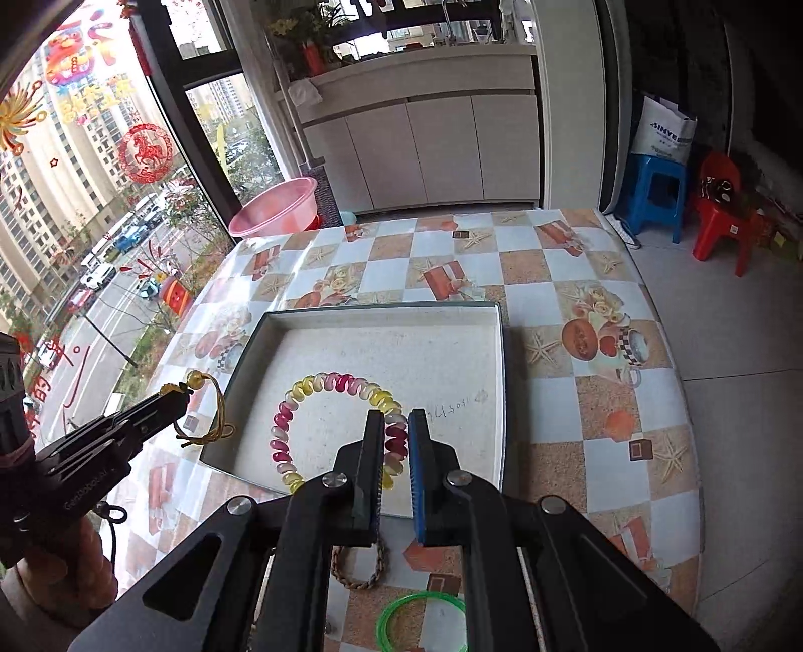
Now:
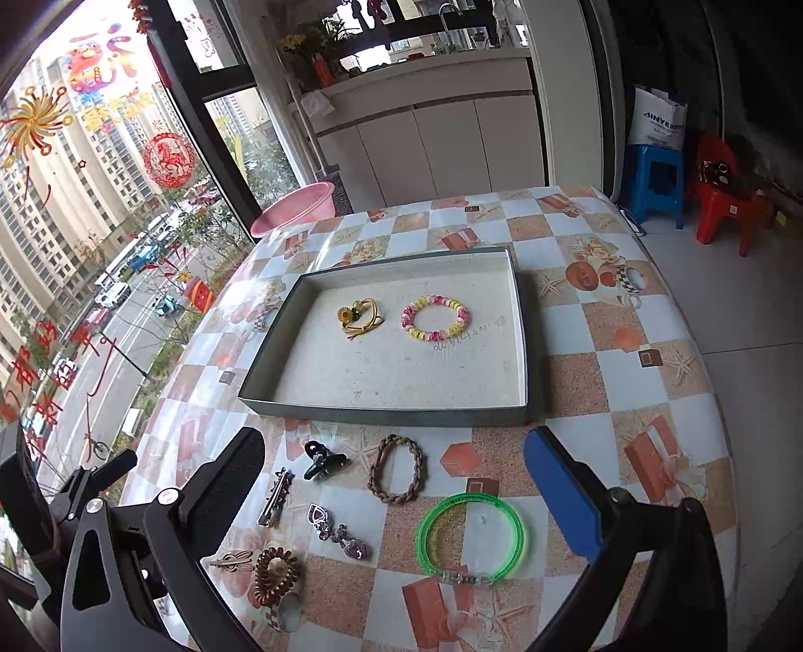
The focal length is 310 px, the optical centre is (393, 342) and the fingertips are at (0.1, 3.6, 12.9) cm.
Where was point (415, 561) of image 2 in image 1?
[375, 641]
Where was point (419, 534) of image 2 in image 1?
[378, 625]
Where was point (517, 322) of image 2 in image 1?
[499, 401]
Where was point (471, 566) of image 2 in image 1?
[428, 649]
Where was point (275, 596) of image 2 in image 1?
out of view
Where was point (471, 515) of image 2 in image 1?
[430, 608]
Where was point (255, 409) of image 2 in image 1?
[217, 470]
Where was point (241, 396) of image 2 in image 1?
[203, 460]
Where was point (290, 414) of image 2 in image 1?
[252, 484]
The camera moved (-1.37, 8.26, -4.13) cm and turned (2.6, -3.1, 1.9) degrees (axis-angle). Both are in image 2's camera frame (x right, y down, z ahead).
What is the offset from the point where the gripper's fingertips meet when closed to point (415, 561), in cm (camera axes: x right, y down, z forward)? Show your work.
In image 1: (375, 641)
Lens distortion: too large to triangulate
Depth by eye ≈ 19.3 cm
Right of the camera ≈ 1.7 cm
Down from the camera ≈ 16.7 cm
From the fingertips = (right, down, depth) − fingertips = (1.7, 16.7, 19.3) − (0.1, 3.6, 12.9) = (1.6, 13.1, 6.4) cm
Would the fingertips close on that exact spot? no
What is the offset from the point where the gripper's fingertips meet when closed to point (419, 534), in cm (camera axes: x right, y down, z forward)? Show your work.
In image 1: (378, 625)
Lens distortion: too large to triangulate
Depth by eye ≈ 19.2 cm
Right of the camera ≈ 1.9 cm
Down from the camera ≈ 13.8 cm
From the fingertips = (right, down, depth) − fingertips = (1.9, 13.8, 19.2) − (0.1, 3.6, 12.9) = (1.8, 10.2, 6.3) cm
Would the fingertips close on that exact spot? no
